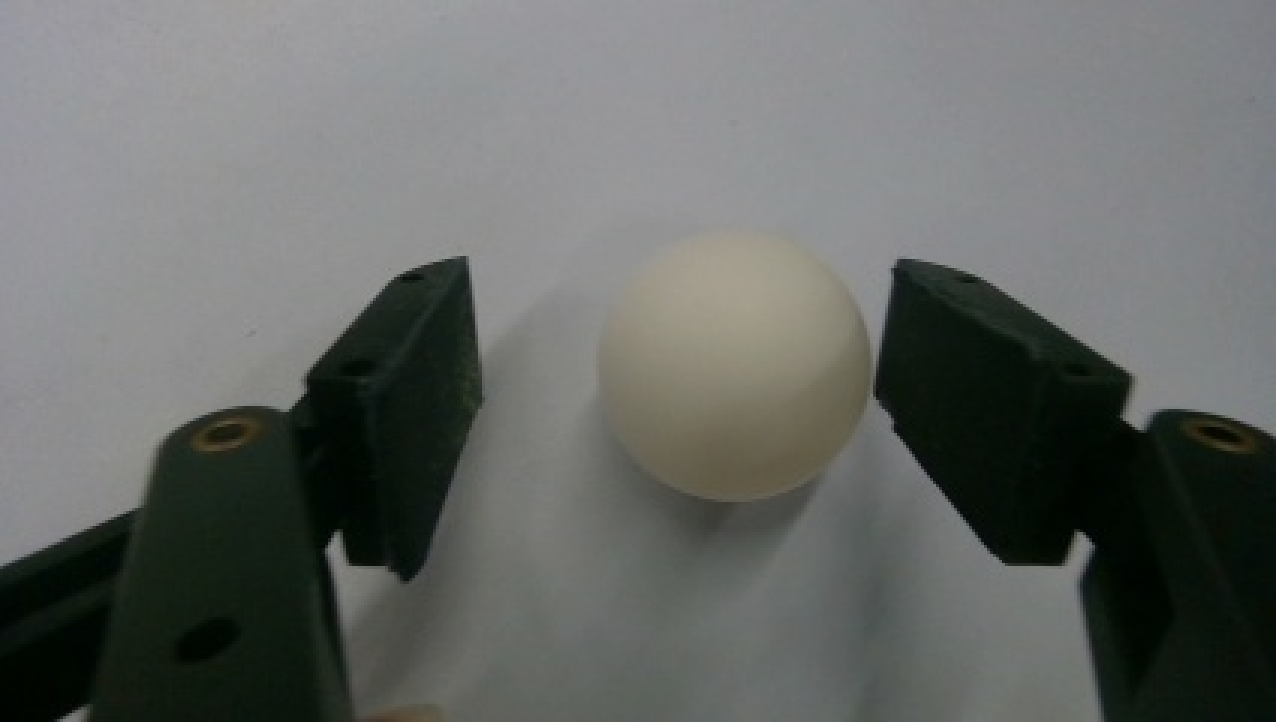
The width across the cream-white ball @ (x=735, y=365) works out to 3.7 cm.
Looking through the camera, the cream-white ball @ (x=735, y=365) is about 8.1 cm away.
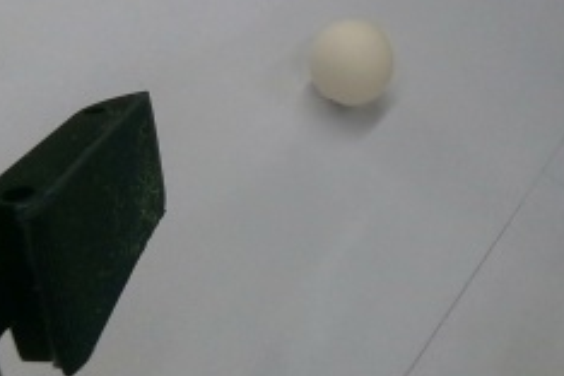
The width across the ball @ (x=350, y=61) works out to 4.0 cm.
Looking through the camera, the ball @ (x=350, y=61) is about 23.1 cm away.
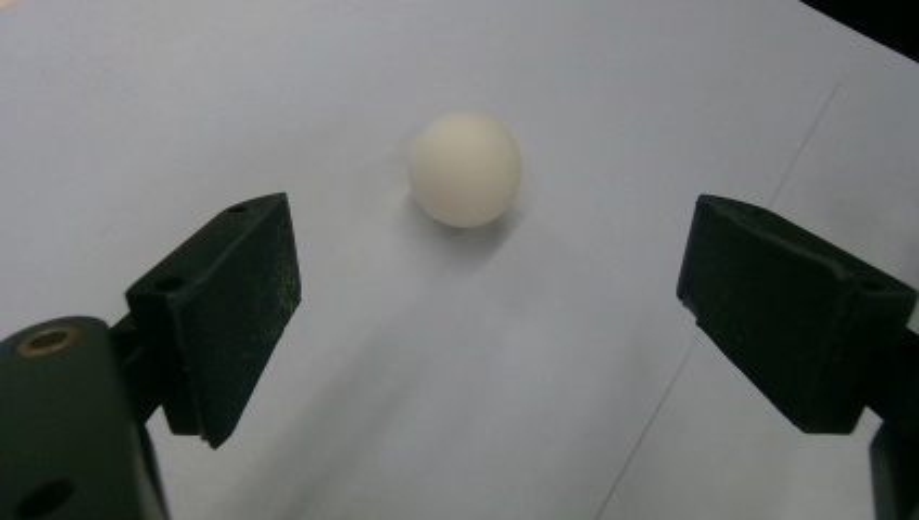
Looking through the camera, the ball @ (x=464, y=170) is about 14.9 cm away.
